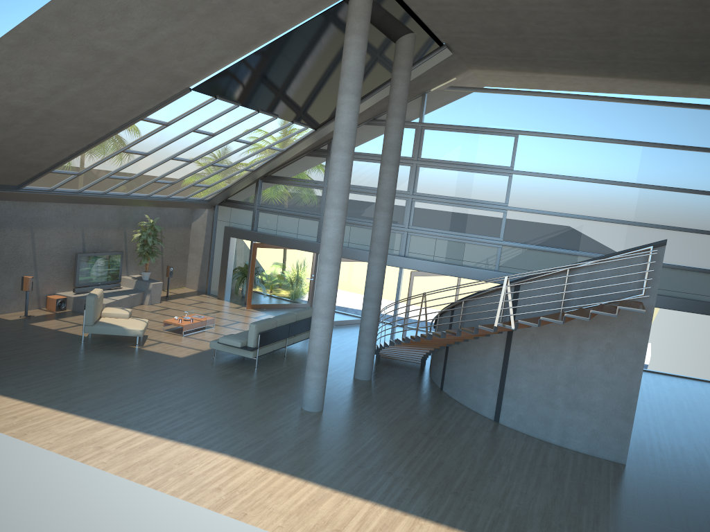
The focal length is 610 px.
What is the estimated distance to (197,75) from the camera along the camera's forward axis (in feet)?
34.8

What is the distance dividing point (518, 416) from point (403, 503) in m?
3.81

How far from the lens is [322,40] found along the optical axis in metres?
10.8

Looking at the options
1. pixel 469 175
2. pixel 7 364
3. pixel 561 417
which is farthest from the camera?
pixel 469 175

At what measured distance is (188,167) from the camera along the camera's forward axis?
15143 millimetres

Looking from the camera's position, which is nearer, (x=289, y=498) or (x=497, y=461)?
(x=289, y=498)

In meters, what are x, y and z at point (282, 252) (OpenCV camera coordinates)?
(-2.19, -0.41, 18.59)

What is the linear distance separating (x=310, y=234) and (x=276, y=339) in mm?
5063

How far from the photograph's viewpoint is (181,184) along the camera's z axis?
16.3m

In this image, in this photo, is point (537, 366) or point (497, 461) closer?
point (497, 461)

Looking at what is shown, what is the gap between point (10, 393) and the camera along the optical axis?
965 centimetres

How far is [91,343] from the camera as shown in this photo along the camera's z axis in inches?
505

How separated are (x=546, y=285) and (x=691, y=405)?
6114 millimetres

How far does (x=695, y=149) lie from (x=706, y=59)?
9.17 ft

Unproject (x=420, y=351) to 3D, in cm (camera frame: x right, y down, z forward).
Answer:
(138, 180, 1293)

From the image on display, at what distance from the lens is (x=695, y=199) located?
1424cm

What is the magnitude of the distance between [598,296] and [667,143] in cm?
648

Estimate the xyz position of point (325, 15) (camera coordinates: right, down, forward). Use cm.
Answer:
(-48, -407, 1000)

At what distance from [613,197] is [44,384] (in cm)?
1265

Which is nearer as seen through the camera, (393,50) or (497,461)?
(497,461)

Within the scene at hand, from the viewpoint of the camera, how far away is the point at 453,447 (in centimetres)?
965

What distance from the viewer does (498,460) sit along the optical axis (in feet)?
30.7

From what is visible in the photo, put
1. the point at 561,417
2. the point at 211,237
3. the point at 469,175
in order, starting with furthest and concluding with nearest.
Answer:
the point at 211,237 > the point at 469,175 > the point at 561,417
